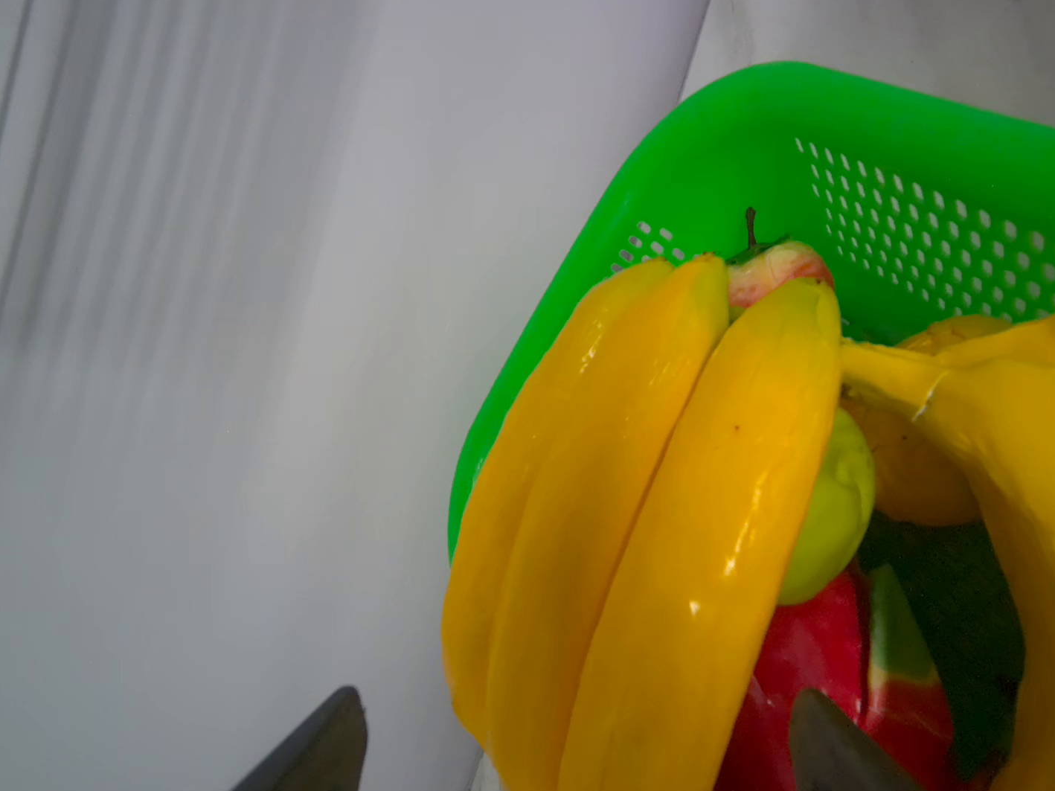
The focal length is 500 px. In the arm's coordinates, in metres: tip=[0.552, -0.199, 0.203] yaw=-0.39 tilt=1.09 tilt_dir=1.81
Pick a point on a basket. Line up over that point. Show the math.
Basket: at (963, 210)
Where the gripper would land: (632, 712)
Offset right in the image ≈ 0.065 m
Offset up in the image ≈ 0.125 m
Image right, in the arm's axes = (cos(yaw), sin(yaw)) = (cos(-0.39), sin(-0.39)) = (0.925, -0.380)
Image up, in the arm's axes = (-sin(yaw), cos(yaw)) = (0.380, 0.925)
Move = offset right × image right + offset up × image up = 0.065 × (0.925, -0.380) + 0.125 × (0.380, 0.925) = (0.108, 0.091) m
New position = tip + move = (0.552, -0.199) + (0.108, 0.091) = (0.660, -0.108) m
Length of the move = √(0.108² + 0.091²) = 0.141 m
Already lined up (within 0.02 m)? 0.141 ≥ 0.02, so no
